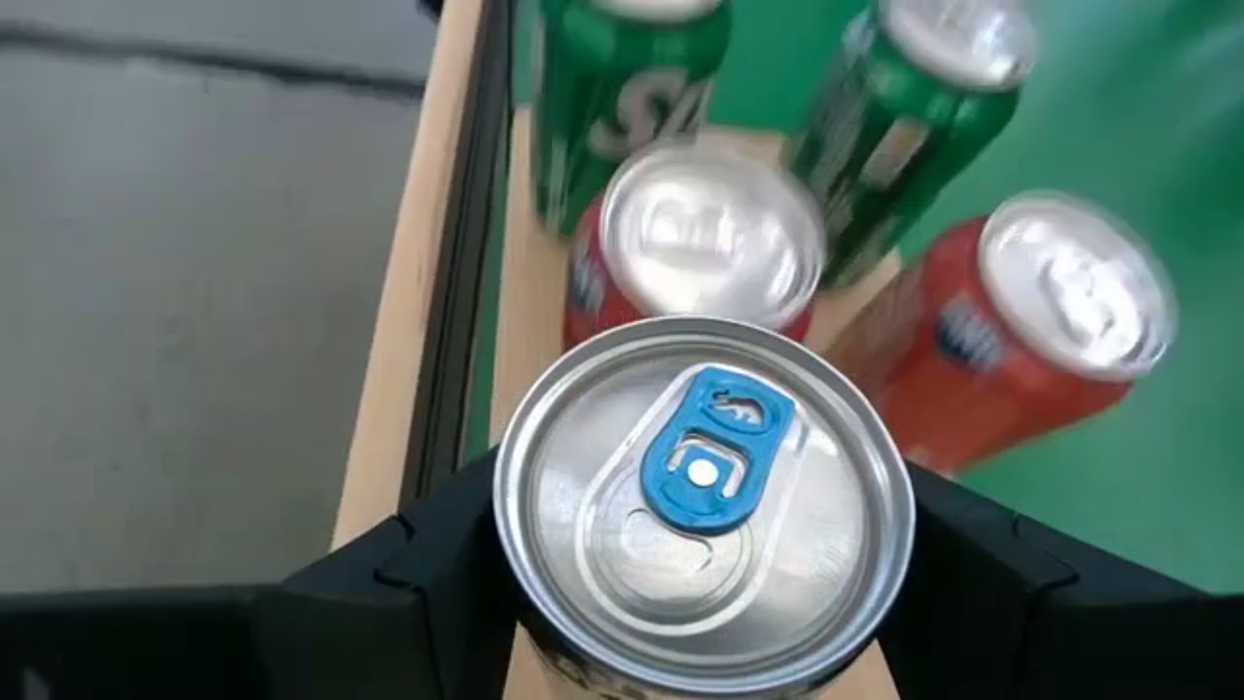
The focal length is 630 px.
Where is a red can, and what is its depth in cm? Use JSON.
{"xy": [1007, 337], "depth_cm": 16.3}
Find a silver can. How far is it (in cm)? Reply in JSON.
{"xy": [706, 506], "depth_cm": 7.7}
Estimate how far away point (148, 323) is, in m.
1.15
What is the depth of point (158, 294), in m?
1.18
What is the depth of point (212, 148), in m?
1.34
